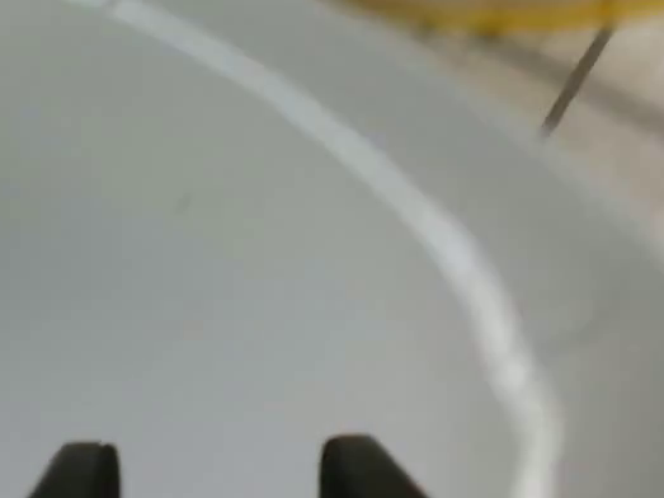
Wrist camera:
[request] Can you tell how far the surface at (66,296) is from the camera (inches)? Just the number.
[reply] 9.7
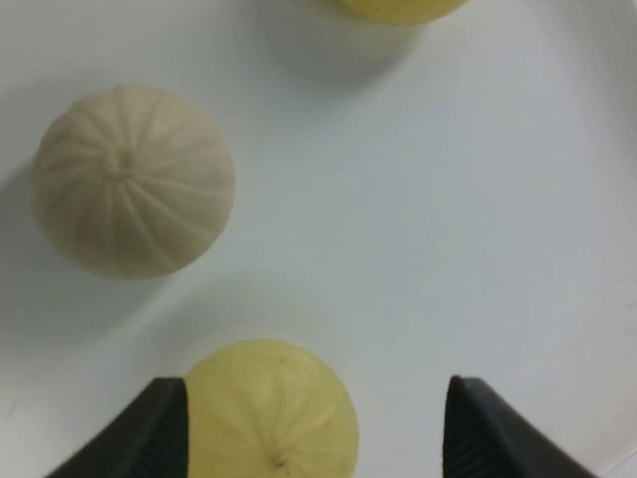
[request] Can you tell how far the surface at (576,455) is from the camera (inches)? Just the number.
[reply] 8.3
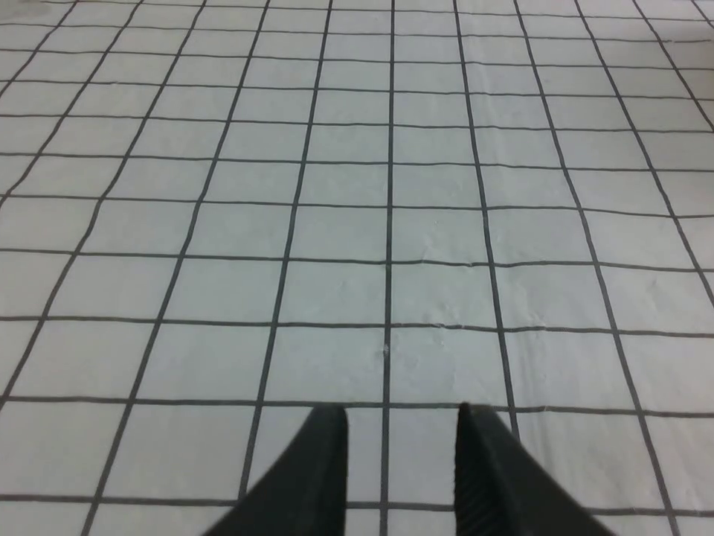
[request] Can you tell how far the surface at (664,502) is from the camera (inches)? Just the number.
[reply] 8.7
